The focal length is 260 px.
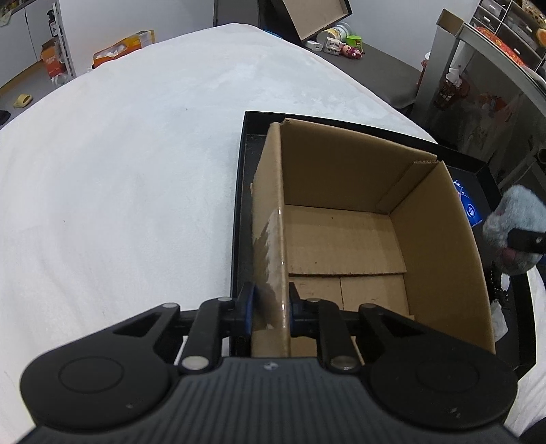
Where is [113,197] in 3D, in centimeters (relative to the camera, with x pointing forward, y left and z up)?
(23.5, 16.6, 3.3)

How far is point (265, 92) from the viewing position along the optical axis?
1.172ft

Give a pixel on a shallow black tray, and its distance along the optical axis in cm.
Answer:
(239, 205), 22.0 cm

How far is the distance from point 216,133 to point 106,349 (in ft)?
0.938

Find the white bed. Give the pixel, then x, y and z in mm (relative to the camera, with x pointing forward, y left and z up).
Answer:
(119, 178), at (248, 168, 56)

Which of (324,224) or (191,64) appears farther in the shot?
(191,64)

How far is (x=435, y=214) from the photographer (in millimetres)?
185

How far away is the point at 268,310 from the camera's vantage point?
121 millimetres

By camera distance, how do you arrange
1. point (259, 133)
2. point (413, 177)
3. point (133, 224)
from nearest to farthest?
1. point (413, 177)
2. point (133, 224)
3. point (259, 133)

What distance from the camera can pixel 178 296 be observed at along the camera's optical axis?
0.197 metres

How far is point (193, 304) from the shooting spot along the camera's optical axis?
196 millimetres

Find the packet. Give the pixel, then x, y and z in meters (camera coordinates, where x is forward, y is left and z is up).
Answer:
(469, 205), at (0.270, -0.279, 0.031)

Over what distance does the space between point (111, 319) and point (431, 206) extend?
0.294 meters

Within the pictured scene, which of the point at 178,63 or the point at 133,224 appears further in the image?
the point at 178,63

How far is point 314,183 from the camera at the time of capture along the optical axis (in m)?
0.208

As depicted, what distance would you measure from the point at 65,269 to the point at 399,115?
52.1 cm

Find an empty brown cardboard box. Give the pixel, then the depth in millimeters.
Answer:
[345,236], 225 millimeters

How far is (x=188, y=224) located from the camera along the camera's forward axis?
231 mm

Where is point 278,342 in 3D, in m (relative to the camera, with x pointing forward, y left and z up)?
(0.103, -0.004, -0.050)

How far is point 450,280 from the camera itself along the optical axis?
0.163 meters

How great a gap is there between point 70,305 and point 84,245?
0.206 feet
